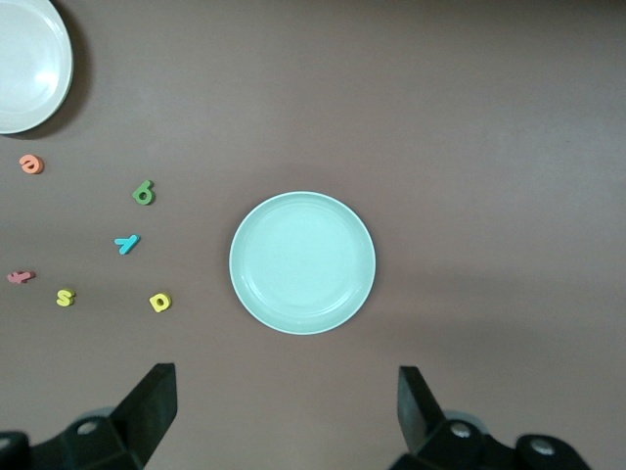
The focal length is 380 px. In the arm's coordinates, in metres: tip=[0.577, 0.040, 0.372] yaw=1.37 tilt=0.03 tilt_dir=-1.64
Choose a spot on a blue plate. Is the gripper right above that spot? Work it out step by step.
Blue plate: at (303, 257)
Where the gripper would land: (312, 247)
Error right in the picture ≈ -0.012 m
Error up in the picture ≈ -0.013 m
Picture right, in the arm's axes = (cos(yaw), sin(yaw)) = (cos(1.37), sin(1.37)) = (0.199, 0.980)
Picture up, in the arm's axes = (-sin(yaw), cos(yaw)) = (-0.980, 0.199)
Move = error right * picture right + error up * picture up = -0.012 * (0.199, 0.980) + (-0.013) * (-0.980, 0.199) = (0.010, -0.014) m
Target = tip + move = (0.577, 0.040) + (0.010, -0.014) = (0.587, 0.026) m
Length of the move = sqrt(0.010^2 + (-0.014)^2) = 0.017 m
Lined up (within 0.02 m)? 0.017 < 0.02, so yes
